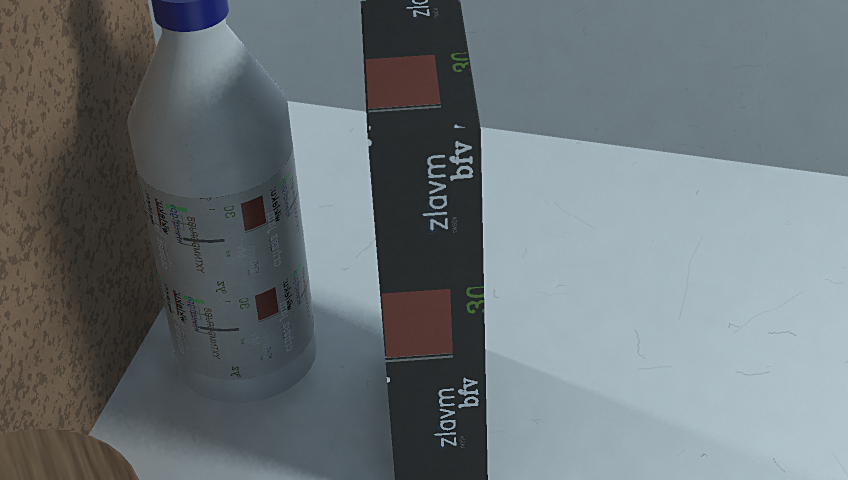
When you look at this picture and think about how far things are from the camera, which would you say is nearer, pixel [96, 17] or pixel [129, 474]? Pixel [129, 474]
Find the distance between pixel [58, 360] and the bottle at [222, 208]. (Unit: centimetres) 10.0 centimeters
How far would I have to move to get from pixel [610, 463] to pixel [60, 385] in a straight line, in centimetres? 24.2 centimeters
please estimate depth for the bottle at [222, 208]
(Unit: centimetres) 59.7 centimeters
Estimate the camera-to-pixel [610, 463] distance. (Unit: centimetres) 62.9 centimeters
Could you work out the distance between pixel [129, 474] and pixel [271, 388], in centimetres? 20.1 centimeters
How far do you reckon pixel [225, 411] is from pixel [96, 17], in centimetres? 18.8 centimeters
